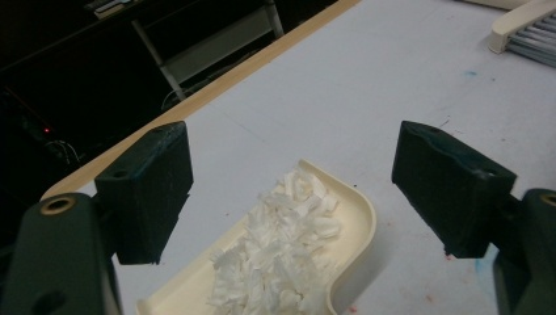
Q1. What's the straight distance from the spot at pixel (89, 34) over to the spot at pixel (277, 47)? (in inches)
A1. 29.0

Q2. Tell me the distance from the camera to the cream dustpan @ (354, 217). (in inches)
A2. 8.6

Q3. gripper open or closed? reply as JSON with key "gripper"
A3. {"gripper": "open"}

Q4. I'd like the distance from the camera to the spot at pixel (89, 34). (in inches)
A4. 35.7

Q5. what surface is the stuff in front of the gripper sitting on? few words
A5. a white tabletop with wooden edging

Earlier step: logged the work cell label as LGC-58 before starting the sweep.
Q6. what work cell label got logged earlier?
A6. The logged work cell label was LGC-58.

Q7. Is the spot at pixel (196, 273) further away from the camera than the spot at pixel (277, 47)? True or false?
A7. False

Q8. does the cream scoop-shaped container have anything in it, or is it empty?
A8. It has a pile of white shredded bits in it.

